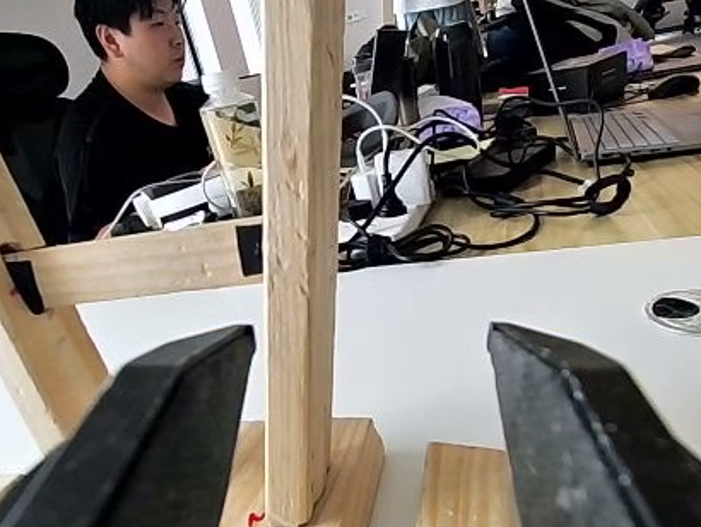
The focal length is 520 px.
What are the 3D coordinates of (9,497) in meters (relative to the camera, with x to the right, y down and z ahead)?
(-0.038, 0.026, 0.057)

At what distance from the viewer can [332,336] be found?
0.662 ft

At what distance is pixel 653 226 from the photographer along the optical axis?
0.48 metres

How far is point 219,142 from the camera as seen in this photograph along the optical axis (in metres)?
0.63

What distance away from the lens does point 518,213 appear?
0.59m

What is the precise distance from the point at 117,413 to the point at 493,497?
17.4cm

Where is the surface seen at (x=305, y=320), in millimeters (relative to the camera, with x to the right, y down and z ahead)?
(-16, 20, 179)

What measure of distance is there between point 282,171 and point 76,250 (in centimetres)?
10.5

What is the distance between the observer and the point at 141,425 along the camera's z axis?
0.209ft

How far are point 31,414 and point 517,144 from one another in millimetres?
732

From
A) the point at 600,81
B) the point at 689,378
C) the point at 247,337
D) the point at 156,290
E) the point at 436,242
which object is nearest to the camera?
the point at 247,337

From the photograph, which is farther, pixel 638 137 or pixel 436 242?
pixel 638 137

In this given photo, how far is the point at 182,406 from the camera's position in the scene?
71 millimetres

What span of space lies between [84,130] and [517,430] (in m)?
1.26

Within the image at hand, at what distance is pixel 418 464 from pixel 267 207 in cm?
15.4

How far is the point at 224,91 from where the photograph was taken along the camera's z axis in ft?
2.00

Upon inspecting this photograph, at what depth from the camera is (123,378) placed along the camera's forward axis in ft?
0.24

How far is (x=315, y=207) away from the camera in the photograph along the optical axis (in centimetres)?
17.5

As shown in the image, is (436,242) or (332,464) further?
(436,242)

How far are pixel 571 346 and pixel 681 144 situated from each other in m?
0.74

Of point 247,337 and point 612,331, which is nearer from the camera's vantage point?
point 247,337

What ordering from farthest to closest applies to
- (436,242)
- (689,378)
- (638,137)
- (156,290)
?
(638,137) → (436,242) → (689,378) → (156,290)

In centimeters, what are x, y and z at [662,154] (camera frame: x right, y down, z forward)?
(41.2, -14.2, 68.4)
